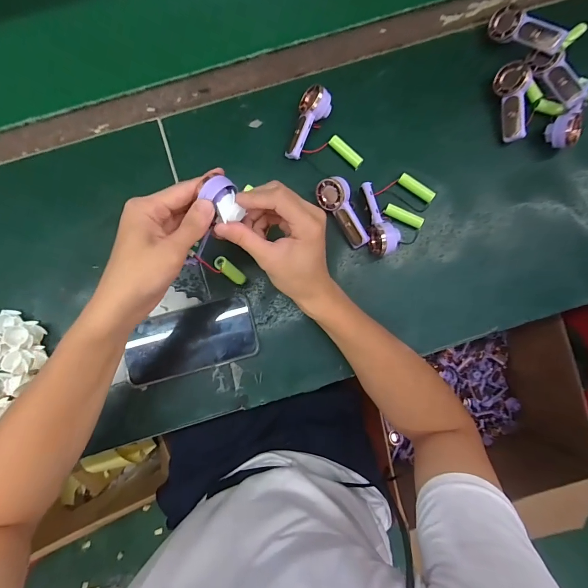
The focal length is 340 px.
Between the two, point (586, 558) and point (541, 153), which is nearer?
point (541, 153)

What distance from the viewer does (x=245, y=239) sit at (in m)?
0.31

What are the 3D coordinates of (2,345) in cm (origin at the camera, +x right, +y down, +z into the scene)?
(-34.1, 6.1, 39.9)

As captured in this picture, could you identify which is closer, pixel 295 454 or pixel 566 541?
pixel 295 454

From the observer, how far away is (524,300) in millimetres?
434

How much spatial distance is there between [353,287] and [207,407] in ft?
0.80

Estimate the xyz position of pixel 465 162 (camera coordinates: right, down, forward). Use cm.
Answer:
(22.3, -17.1, 44.4)

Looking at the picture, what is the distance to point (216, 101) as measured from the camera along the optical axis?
0.45 m

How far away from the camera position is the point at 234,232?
308 mm

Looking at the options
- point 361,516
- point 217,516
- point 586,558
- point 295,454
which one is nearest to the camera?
point 217,516

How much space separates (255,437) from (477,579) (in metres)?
0.35

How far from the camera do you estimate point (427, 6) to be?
0.47 metres

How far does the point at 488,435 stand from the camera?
943mm

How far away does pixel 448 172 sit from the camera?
1.466 ft

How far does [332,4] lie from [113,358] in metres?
0.58

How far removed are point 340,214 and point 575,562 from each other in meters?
1.30

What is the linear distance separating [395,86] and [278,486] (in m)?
0.54

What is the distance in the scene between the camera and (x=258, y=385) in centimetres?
43.0

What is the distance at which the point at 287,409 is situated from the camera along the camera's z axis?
53.2 centimetres

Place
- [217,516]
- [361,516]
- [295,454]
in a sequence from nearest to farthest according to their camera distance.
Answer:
[217,516]
[361,516]
[295,454]

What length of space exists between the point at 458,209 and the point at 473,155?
2.84 inches

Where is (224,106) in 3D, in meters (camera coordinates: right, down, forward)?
(-0.092, -0.250, 0.454)

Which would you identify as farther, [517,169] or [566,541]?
[566,541]
